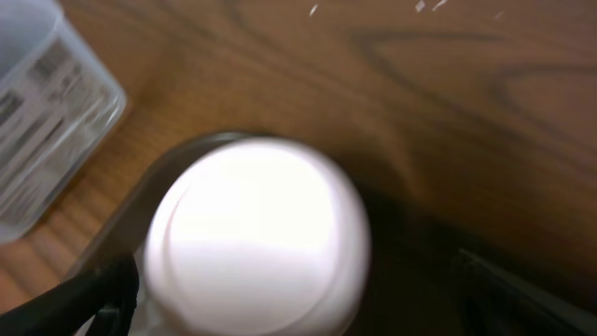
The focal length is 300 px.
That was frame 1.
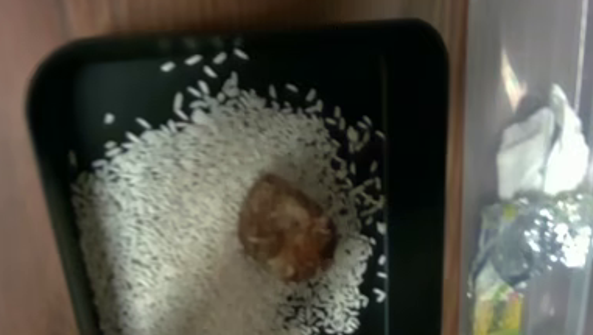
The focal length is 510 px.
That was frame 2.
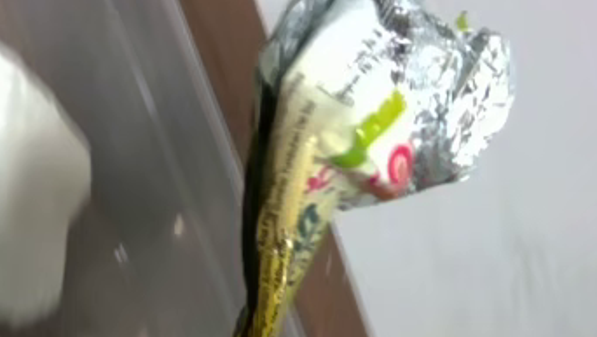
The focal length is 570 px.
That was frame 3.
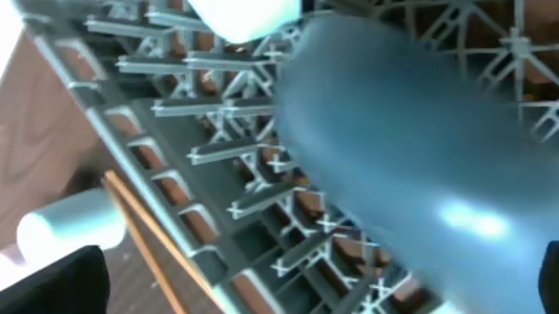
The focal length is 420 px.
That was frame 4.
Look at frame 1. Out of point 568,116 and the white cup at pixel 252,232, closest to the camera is the white cup at pixel 252,232.
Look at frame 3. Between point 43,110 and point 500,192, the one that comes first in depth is point 43,110.
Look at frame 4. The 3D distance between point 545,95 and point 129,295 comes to 506 millimeters.
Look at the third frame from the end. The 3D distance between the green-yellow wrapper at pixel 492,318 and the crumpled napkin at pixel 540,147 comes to 126 millimeters.
